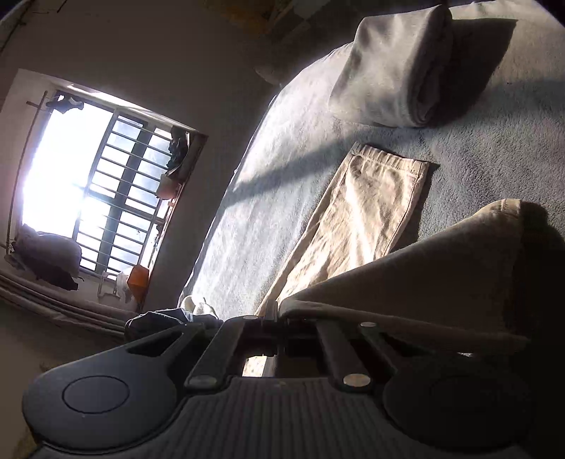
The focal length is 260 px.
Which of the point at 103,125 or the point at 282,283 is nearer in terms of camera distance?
the point at 282,283

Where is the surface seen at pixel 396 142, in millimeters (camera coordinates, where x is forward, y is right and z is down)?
(314, 157, -135)

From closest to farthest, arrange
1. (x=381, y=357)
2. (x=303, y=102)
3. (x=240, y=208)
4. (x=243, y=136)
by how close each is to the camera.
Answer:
1. (x=381, y=357)
2. (x=303, y=102)
3. (x=240, y=208)
4. (x=243, y=136)

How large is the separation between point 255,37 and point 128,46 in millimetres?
830

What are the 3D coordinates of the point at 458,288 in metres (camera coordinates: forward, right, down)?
(0.137, 0.112, 0.029)

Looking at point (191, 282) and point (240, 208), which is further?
point (191, 282)

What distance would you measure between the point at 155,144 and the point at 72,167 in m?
0.857

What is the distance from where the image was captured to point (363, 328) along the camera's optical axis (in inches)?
3.40

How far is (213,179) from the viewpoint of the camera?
1.633 metres

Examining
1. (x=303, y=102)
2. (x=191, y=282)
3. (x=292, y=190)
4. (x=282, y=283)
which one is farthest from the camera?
(x=191, y=282)

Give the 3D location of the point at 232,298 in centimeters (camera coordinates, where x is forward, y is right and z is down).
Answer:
(60.8, -11.3, 13.2)

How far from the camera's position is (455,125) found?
0.232 meters

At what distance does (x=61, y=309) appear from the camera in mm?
1368

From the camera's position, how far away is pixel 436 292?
13.7 cm

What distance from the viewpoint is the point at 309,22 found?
969 mm

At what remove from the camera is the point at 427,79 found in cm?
24.1

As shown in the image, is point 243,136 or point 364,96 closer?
point 364,96

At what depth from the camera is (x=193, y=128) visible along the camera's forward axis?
1487 millimetres

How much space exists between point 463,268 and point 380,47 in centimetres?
37.0

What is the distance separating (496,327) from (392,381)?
0.143 m

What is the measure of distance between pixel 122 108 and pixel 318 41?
176.5cm

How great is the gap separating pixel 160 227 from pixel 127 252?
0.454 m

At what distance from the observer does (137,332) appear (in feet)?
2.220
